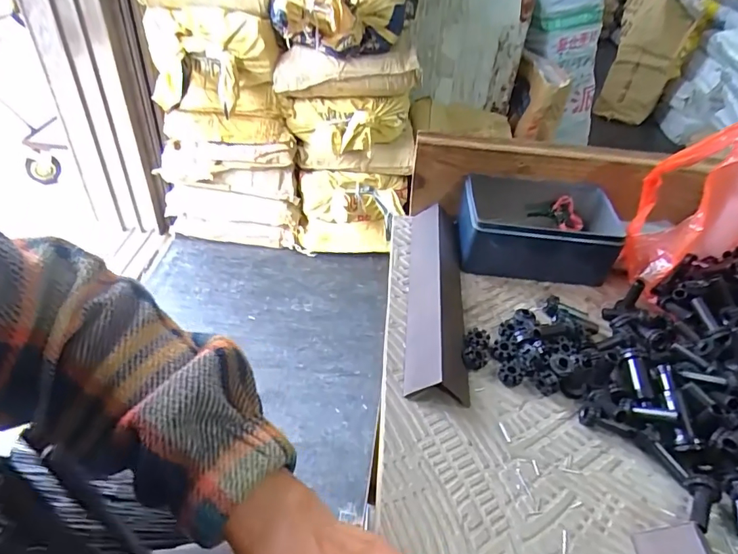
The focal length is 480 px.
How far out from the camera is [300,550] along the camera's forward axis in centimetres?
25.1

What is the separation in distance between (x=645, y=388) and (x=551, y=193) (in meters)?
0.231

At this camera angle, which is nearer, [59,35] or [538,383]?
[538,383]

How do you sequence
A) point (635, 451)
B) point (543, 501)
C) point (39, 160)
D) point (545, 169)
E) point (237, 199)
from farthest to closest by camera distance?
point (39, 160), point (237, 199), point (545, 169), point (635, 451), point (543, 501)

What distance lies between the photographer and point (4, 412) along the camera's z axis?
30.0cm

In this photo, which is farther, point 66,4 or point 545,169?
point 66,4

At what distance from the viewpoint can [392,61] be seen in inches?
58.68

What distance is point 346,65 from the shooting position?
1474 millimetres

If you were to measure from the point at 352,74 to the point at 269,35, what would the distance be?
28.1 cm

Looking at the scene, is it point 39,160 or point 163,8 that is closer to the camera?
point 163,8

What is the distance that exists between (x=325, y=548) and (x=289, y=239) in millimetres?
1699

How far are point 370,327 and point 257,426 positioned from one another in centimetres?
131.5

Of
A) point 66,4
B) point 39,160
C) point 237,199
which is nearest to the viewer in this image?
point 66,4

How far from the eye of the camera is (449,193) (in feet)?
1.809

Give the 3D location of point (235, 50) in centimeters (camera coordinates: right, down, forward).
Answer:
(-41.6, -70.5, 149.8)

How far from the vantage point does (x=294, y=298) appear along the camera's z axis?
5.519 ft

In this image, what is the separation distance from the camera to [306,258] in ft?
6.239

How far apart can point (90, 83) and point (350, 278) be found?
3.547 ft

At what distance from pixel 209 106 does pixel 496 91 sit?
45.08 inches

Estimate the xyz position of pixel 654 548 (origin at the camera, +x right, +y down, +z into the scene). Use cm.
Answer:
(17.0, 16.2, 28.6)

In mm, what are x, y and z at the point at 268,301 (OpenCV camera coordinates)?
(-349, 85, 1664)

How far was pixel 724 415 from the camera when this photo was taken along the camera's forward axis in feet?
1.103

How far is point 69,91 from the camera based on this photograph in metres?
1.660
